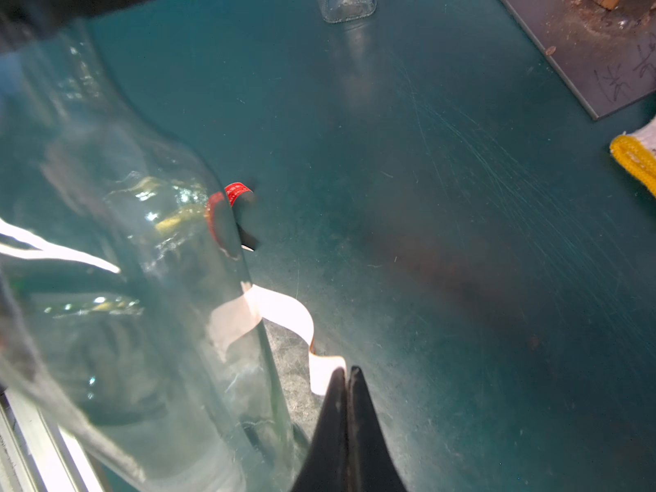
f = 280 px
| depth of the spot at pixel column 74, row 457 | 249mm. |
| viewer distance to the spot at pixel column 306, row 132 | 248mm. |
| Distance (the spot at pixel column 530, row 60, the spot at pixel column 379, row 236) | 183mm. |
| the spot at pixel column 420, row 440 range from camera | 187mm. |
